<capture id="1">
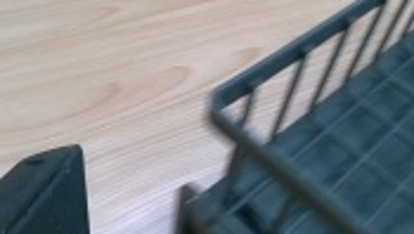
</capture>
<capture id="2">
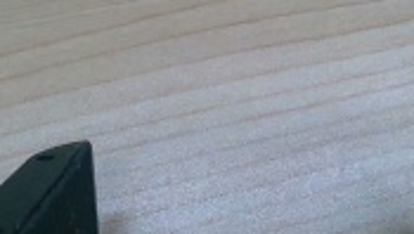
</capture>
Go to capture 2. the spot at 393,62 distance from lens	132 mm
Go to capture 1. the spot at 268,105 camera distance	291 mm
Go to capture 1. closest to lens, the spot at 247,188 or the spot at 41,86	The spot at 247,188
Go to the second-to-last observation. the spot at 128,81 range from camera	290 mm
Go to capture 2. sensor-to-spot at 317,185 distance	114 mm
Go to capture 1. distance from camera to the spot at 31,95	273 mm
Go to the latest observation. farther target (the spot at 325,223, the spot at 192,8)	The spot at 192,8
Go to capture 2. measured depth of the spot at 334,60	132 mm
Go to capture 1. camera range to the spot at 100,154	256 mm
